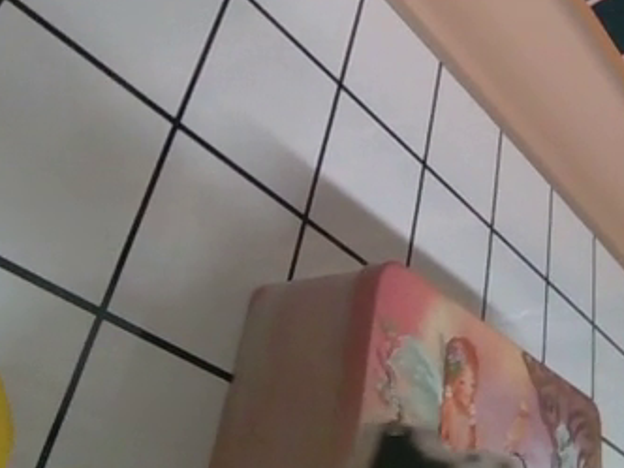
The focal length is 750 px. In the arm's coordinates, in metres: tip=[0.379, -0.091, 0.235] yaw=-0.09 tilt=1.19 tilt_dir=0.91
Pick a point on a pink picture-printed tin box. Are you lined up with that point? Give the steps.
Pink picture-printed tin box: pixel (329, 405)
Spot straight below the gripper: left of the picture
Error right in the picture ≈ 0.177 m
Error up in the picture ≈ 0.017 m
Picture right, in the arm's axes = (cos(yaw), sin(yaw)) = (cos(-0.09), sin(-0.09)) = (0.996, -0.090)
Picture up, in the arm's axes = (-sin(yaw), cos(yaw)) = (0.090, 0.996)
Move = error right × picture right + error up × picture up = 0.177 × (0.996, -0.090) + 0.017 × (0.090, 0.996) = (0.178, 0.001) m
Goal = tip + move = (0.379, -0.091) + (0.178, 0.001) = (0.557, -0.090) m
Distance to move = √(0.178² + 0.001²) = 0.178 m
Lined up (within 0.02 m)? 0.178 ≥ 0.02, so no
